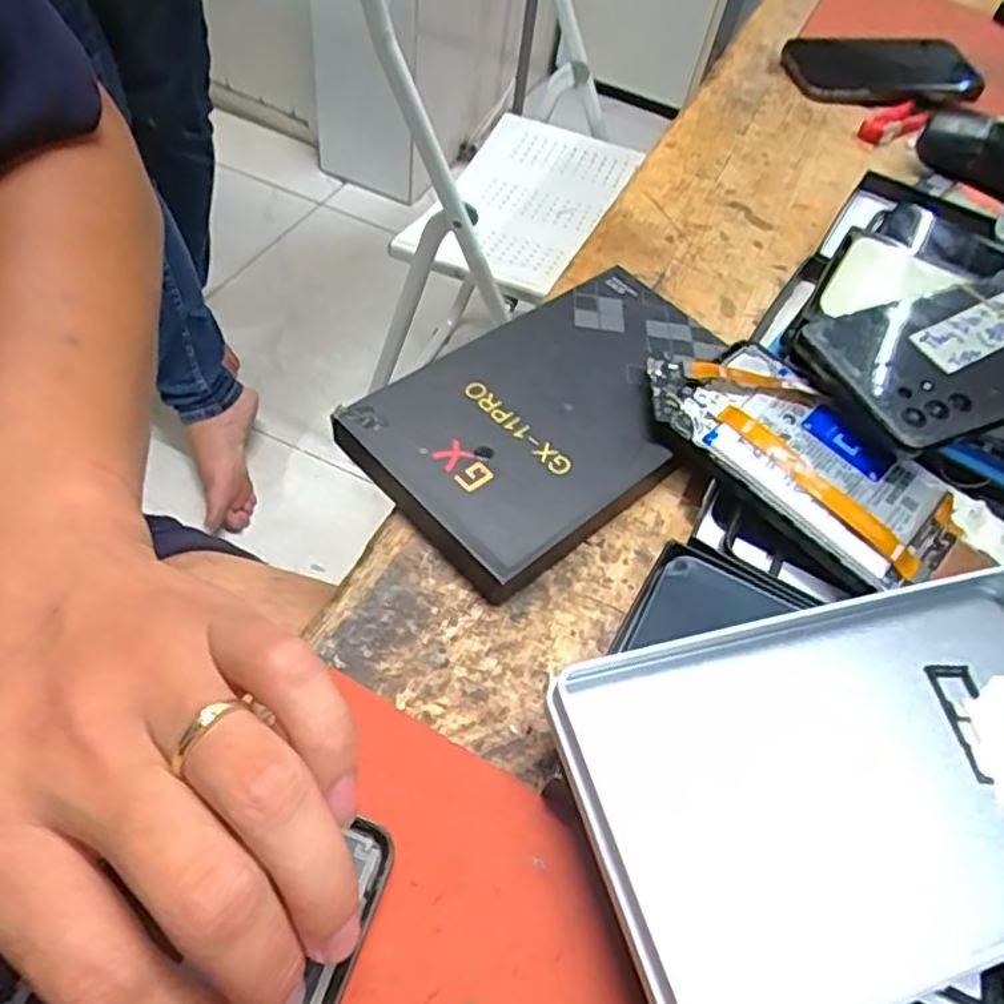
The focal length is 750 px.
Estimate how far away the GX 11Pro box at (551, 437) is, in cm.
31.2
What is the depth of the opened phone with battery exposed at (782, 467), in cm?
29.6
